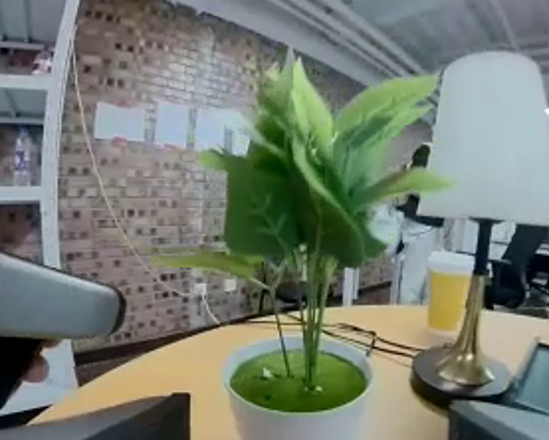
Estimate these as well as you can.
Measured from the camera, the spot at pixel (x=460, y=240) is 4.08 m away.
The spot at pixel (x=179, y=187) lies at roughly 2.01 m from the camera.
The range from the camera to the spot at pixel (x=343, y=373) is 0.20 m.
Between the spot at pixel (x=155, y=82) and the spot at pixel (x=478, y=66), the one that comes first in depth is the spot at pixel (x=478, y=66).
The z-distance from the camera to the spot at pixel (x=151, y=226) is 1.92 m.
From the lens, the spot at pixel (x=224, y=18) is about 2.08 m away.
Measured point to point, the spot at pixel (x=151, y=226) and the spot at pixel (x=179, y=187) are 0.32 m apart.
